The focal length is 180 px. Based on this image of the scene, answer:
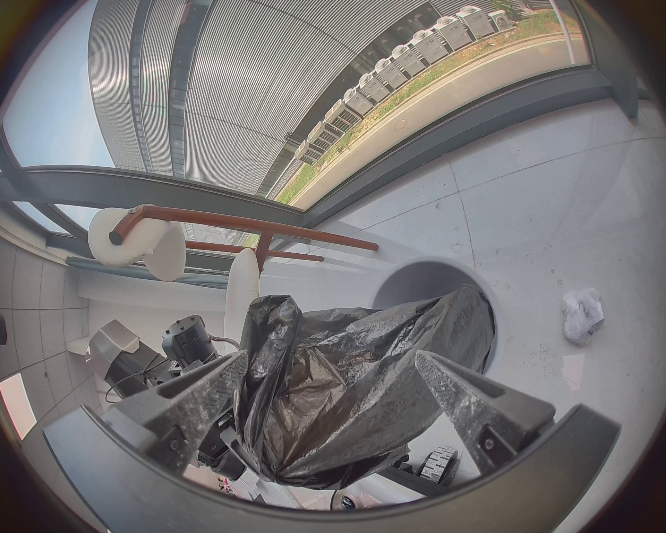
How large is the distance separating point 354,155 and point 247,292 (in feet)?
1.92

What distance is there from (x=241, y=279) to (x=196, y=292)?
250.1cm

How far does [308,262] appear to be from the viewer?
1.03 metres

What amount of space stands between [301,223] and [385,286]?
764mm

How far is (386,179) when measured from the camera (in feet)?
1.98

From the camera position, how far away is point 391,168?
21.95 inches

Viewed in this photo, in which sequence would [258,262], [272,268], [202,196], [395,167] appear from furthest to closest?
[272,268]
[202,196]
[395,167]
[258,262]

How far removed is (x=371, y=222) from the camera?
0.67 m

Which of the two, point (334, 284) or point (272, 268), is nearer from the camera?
point (334, 284)

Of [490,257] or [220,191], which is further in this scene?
[220,191]

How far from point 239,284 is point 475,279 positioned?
1.460 feet

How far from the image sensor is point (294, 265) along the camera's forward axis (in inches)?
45.89

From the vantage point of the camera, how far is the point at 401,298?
35.7cm

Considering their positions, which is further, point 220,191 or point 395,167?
point 220,191

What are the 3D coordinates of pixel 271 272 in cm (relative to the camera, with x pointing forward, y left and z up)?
(151.7, 53.3, -5.2)

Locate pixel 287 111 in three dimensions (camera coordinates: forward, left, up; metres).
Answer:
(0.410, 0.132, 0.445)

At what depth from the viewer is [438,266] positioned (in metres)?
0.25

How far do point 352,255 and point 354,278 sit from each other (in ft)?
0.32

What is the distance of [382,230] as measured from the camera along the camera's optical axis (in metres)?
0.62

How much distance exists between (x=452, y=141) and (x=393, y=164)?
0.679ft

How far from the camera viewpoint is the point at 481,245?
1.177ft

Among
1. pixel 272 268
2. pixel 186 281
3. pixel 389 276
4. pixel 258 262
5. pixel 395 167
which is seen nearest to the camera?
pixel 389 276

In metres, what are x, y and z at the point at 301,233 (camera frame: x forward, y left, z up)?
(0.454, 0.079, 0.086)
